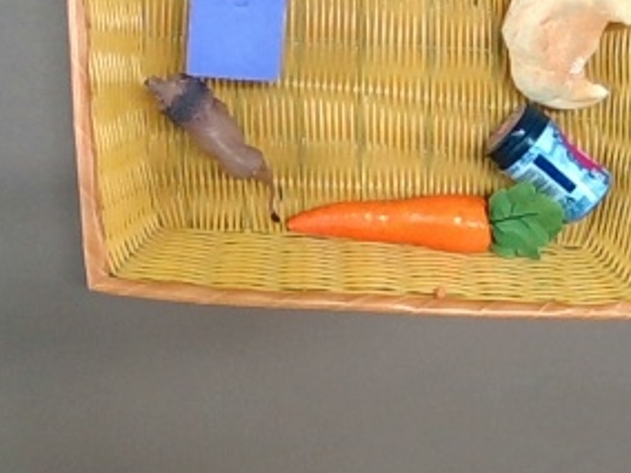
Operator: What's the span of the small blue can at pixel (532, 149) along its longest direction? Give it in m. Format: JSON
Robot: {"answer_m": 0.083}
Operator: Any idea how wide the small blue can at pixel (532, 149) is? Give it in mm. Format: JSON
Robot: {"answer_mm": 39}
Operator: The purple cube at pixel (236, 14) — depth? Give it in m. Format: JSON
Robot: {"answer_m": 0.539}
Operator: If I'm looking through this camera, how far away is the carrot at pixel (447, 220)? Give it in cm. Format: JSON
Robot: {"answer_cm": 59.7}
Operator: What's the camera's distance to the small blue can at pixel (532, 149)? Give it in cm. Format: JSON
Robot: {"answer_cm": 57.3}
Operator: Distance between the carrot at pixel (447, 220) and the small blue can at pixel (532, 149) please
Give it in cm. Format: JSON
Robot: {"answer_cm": 7.5}
